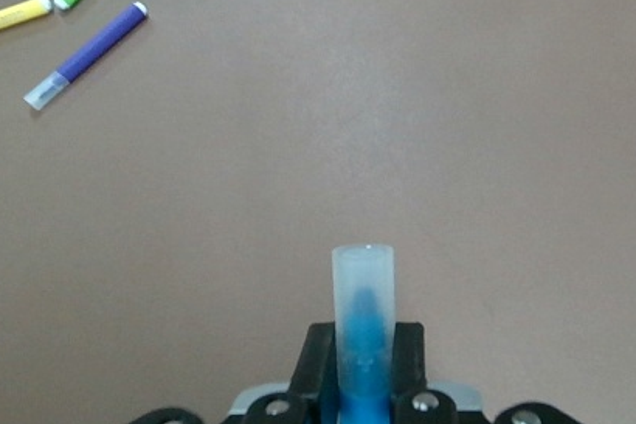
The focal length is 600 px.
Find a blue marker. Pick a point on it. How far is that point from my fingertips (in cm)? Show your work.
Where the fingertips would meet: pixel (365, 356), depth ~ 16.4 cm
Blue marker: pixel (134, 14), depth ~ 55.6 cm
Ahead = object depth - fingertip depth = 55.6 - 16.4 = 39.2 cm
Right of the fingertips ~ -24.2 cm
Down from the fingertips ~ -17.4 cm
Distance = sqrt(ahead**2 + right**2 + down**2) = sqrt(39.2**2 + (-24.2)**2 + (-17.4)**2) = 49.2 cm
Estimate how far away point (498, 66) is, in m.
0.484
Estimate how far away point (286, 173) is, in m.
0.452
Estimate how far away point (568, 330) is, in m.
0.365
